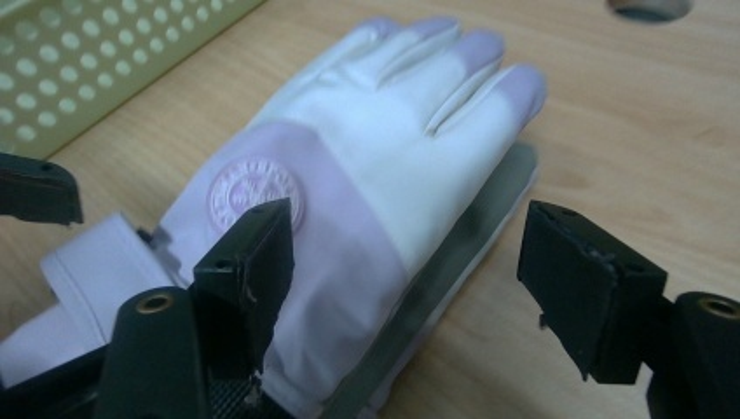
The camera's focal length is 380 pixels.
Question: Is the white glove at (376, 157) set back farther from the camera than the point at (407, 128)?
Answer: No.

